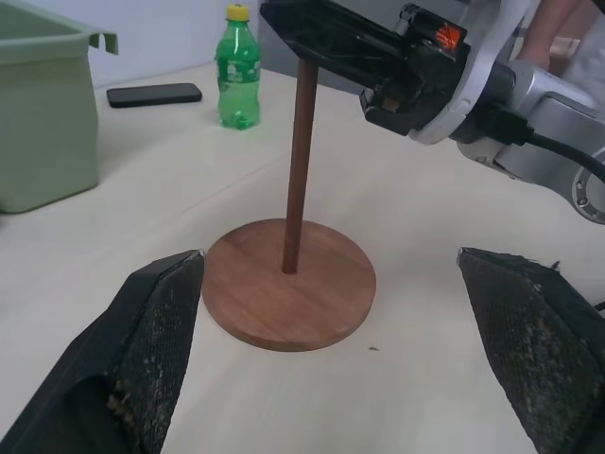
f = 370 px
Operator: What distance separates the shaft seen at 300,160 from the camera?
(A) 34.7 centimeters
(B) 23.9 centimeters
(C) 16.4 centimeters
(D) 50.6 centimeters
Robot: (B) 23.9 centimeters
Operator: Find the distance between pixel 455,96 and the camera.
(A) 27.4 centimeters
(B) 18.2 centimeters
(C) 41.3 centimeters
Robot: (B) 18.2 centimeters
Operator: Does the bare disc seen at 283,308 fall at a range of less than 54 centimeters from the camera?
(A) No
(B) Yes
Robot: (B) Yes
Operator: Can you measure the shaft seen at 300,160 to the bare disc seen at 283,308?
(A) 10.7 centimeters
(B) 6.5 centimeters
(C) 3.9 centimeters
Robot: (A) 10.7 centimeters
